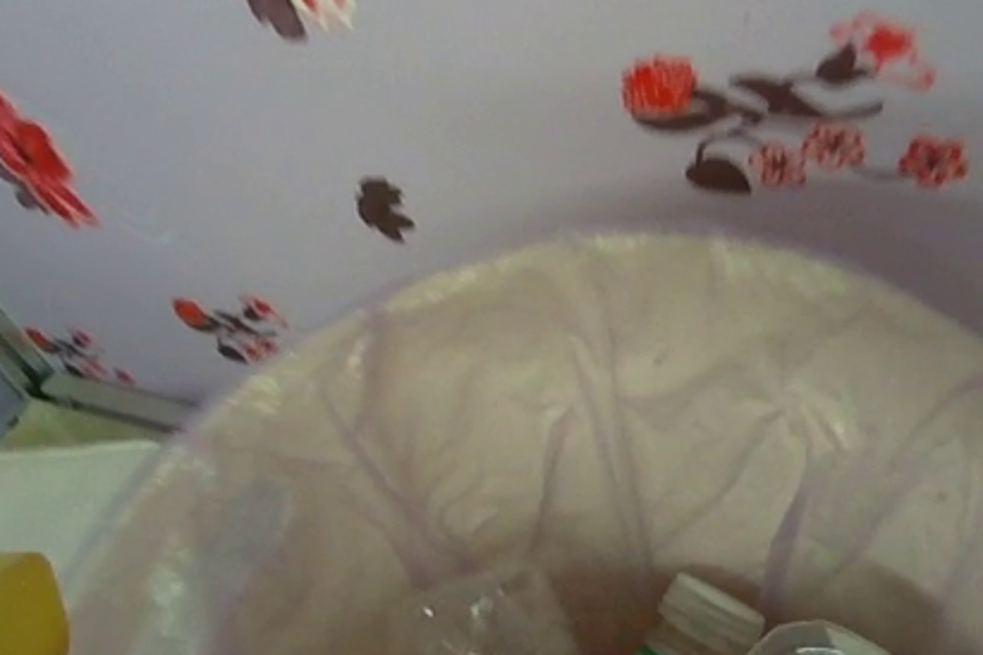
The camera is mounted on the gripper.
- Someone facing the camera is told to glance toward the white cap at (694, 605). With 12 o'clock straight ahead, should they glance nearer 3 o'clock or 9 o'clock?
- 9 o'clock.
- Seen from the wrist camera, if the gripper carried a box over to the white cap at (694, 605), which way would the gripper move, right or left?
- Right.
